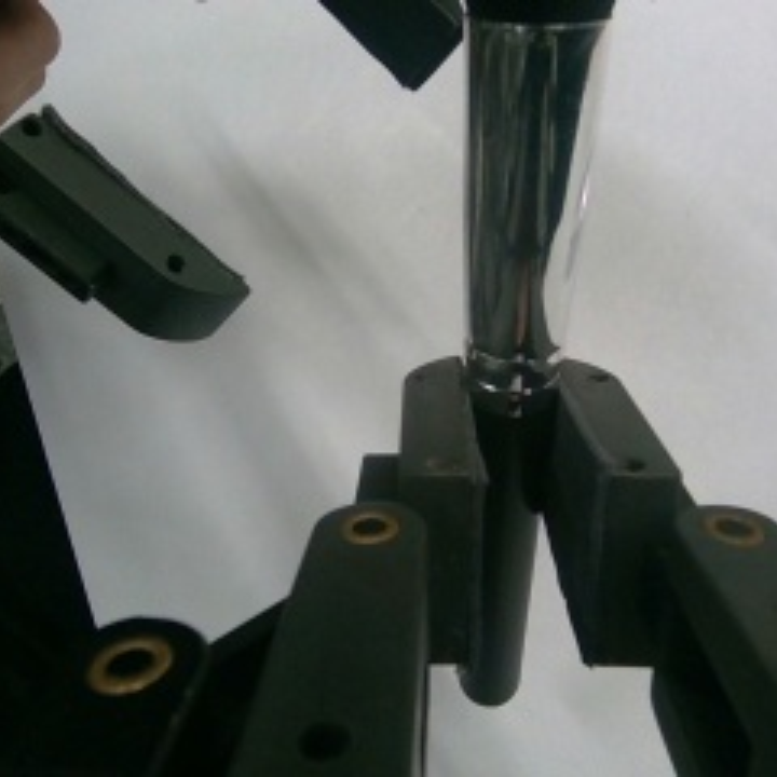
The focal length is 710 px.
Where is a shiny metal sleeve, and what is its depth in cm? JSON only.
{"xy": [532, 59], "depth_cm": 7.1}
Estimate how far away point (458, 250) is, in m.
0.243
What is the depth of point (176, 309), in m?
0.110
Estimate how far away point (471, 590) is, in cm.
7.8
